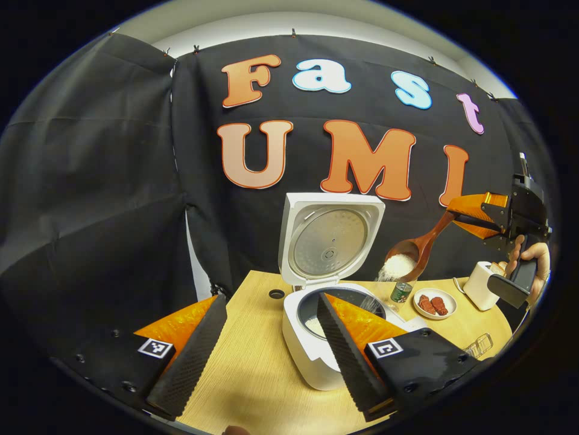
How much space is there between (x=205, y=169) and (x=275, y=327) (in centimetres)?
76.4

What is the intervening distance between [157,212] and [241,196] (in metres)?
0.362

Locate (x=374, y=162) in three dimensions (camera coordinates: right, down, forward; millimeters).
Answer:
(308, -220, 619)

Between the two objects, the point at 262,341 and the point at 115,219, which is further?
the point at 115,219

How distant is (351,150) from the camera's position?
0.622 m

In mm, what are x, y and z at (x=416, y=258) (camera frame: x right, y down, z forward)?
(214, 75, 264)

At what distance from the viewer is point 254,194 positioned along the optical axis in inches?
29.79

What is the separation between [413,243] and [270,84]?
785mm

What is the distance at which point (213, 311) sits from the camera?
0.110m

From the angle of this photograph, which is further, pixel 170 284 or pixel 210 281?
pixel 210 281

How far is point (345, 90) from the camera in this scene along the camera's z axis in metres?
0.563

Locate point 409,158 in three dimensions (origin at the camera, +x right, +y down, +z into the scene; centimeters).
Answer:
(45.8, -24.8, 58.9)

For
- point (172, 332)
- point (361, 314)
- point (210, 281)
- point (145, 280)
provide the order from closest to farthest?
point (172, 332) → point (361, 314) → point (145, 280) → point (210, 281)

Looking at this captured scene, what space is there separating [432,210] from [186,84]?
130.4 centimetres

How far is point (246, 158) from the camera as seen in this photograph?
2.347 ft

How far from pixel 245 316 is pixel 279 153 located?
636 millimetres

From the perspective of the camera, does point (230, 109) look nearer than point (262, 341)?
No

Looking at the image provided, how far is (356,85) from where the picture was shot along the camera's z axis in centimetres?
54.9

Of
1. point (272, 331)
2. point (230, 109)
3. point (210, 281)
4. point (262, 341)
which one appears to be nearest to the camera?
point (262, 341)

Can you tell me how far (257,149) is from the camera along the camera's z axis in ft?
2.280

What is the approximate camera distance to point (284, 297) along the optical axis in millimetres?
605

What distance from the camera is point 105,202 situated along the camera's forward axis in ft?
1.317

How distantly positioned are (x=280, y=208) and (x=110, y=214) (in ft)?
2.066
